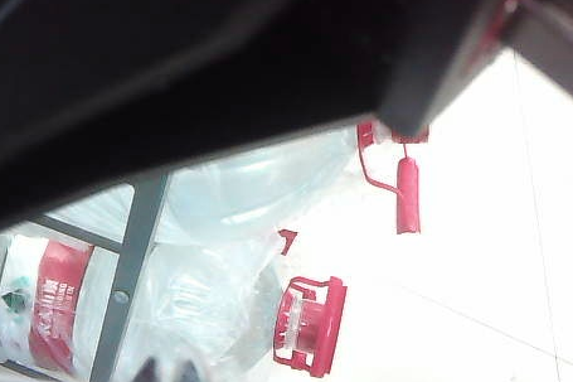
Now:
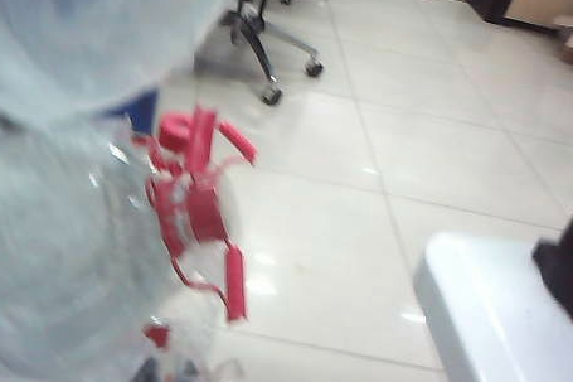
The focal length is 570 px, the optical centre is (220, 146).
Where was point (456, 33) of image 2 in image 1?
out of view
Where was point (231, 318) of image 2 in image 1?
[403, 229]
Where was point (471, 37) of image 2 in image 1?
out of view
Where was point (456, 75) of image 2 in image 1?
out of view
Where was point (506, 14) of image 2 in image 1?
out of view
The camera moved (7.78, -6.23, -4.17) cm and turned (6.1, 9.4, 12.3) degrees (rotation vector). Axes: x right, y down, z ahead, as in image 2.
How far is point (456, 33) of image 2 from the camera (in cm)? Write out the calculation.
Match in image 1: out of view, so can't triangulate
Depth ≈ 247.0 cm
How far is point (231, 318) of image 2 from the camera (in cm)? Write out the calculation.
Match in image 1: (403, 229)
Lens distortion: small
Without the rotation = (403, 229) rotated by (-6.1, -9.4, -12.3) degrees = (326, 257)
Shift in x = 326 - 231 = 95 px
Pixels from centre = 326 - 220 = 106 px
Depth = (focal length * move right - pixels from centre * move ahead) / shift = (570 * 7.78 - 106 * (-4.17)) / 95 = (4434.6 - (-442.02)) / 95 = 4876.62 / 95 = 51.3 cm
